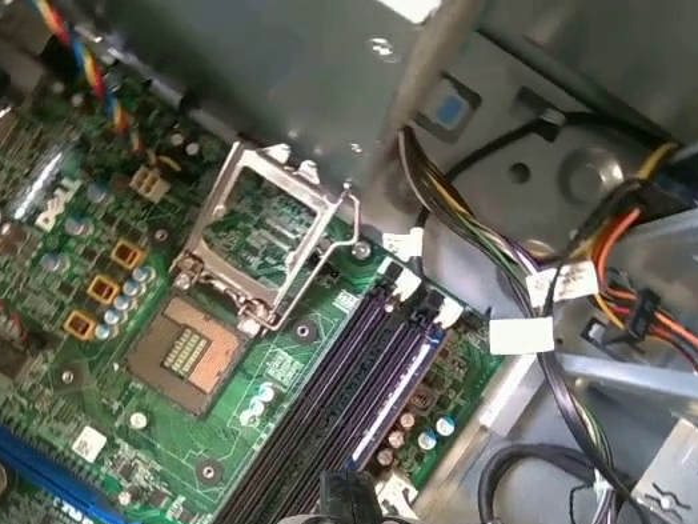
To fit around the square processor socket, the fingers should spread 4.1 centimetres.
The distance between the lens and the green motherboard is 22.5 centimetres.
